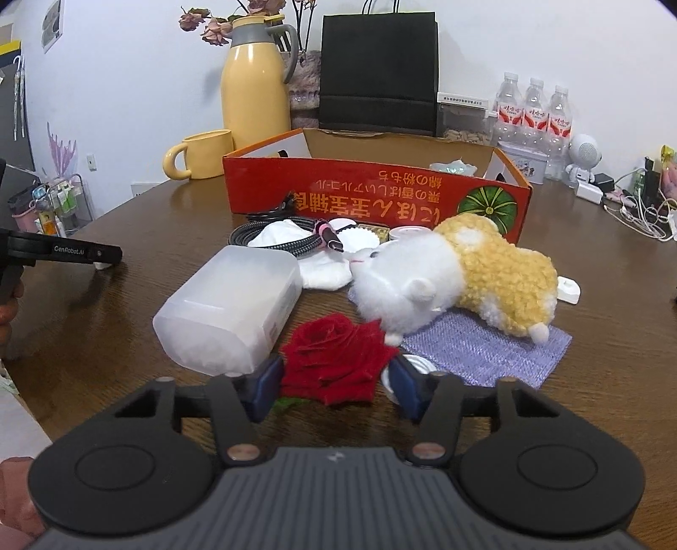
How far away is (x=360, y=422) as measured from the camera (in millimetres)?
147

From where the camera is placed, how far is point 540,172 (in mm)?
514

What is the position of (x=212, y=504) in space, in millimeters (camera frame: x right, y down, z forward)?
(-20, 36, 39)

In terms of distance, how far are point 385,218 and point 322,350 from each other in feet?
0.694

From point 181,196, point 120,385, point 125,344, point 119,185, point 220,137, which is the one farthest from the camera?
point 119,185

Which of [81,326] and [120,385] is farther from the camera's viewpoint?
[81,326]

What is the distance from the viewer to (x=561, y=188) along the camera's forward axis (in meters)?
0.520

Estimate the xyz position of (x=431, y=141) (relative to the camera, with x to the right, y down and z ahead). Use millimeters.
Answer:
(149, -224, 448)

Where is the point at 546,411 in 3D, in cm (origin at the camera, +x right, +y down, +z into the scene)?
(5.6, 3.4, 6.6)

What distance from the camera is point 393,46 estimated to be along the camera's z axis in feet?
1.653

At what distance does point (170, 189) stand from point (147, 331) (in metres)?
0.379

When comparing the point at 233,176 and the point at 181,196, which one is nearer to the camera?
the point at 233,176

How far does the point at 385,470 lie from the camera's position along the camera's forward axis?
50 mm

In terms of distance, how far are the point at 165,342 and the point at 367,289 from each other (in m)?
0.122

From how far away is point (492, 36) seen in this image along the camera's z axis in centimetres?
48.6

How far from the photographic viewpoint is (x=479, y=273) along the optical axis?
18.0cm

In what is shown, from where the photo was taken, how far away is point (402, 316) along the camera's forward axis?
0.171 meters

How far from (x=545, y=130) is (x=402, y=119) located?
1.072ft

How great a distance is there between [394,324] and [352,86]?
1.985 feet

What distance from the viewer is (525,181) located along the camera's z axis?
0.259m

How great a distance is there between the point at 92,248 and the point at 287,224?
7.25 inches

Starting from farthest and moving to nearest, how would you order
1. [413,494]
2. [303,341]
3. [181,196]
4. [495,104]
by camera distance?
[495,104], [181,196], [303,341], [413,494]

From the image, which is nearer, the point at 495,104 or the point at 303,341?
the point at 303,341
